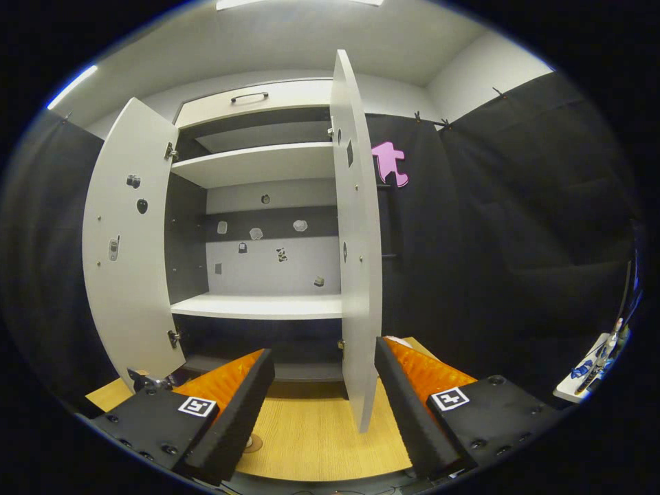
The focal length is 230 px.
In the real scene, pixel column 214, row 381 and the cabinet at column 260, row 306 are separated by 512 millimetres, point to point.
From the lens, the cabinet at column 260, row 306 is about 572 millimetres away.
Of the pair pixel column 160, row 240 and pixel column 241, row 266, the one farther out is pixel column 241, row 266.
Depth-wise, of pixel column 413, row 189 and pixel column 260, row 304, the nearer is pixel column 260, row 304.
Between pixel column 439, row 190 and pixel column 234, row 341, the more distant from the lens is pixel column 439, row 190.
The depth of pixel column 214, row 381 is 87 millimetres.
